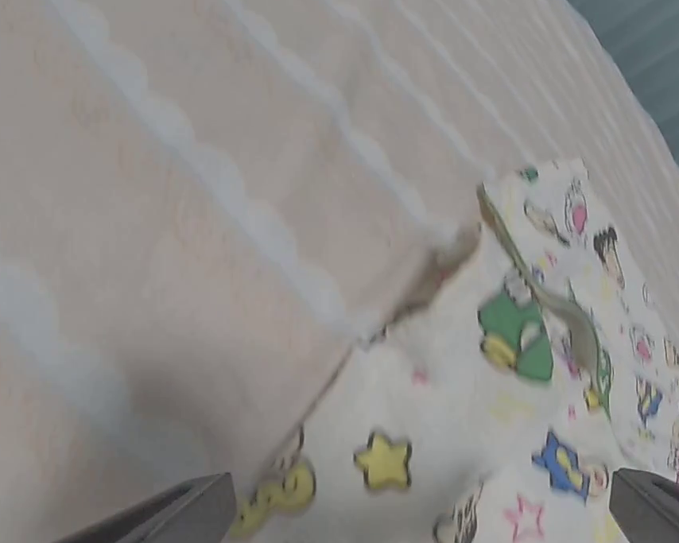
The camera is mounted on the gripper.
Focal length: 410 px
Question: What's the camera depth reading for the surface at x=157, y=253?
Answer: ~12.9 centimeters

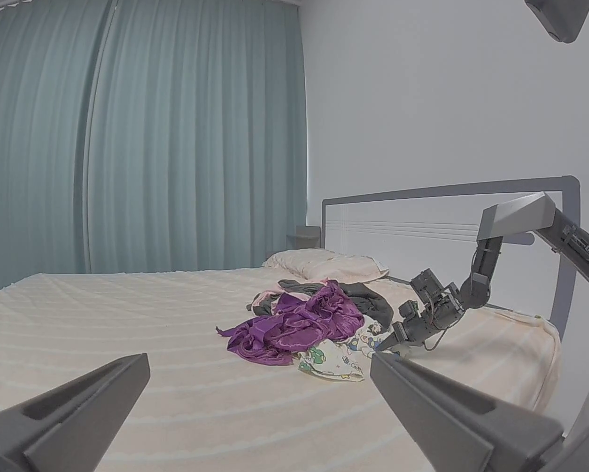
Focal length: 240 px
Question: What's the camera depth reading for the surface at x=207, y=352?
Answer: ~52.5 centimeters

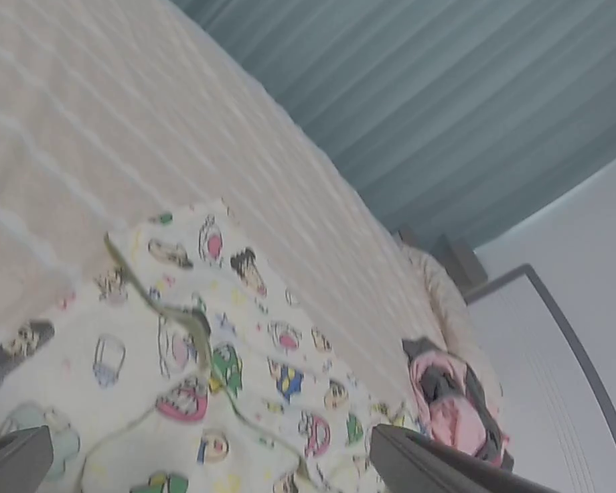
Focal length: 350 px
Question: What's the camera depth reading for the surface at x=122, y=124?
Answer: ~36.2 centimeters

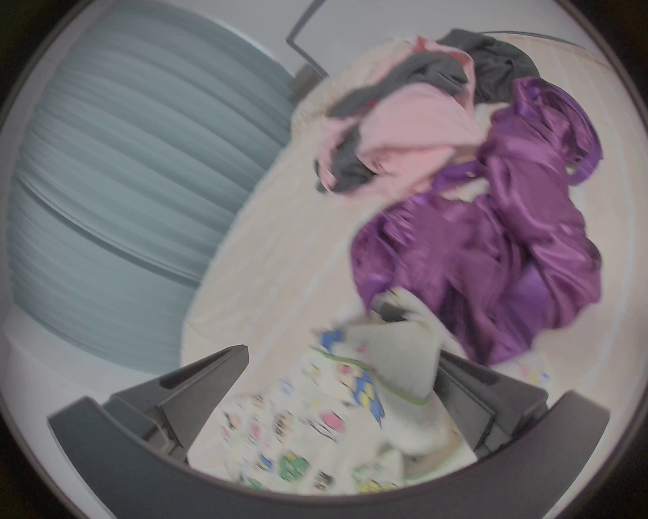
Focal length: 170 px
Question: What's the camera depth reading for the surface at x=236, y=160?
Answer: ~103.1 centimeters

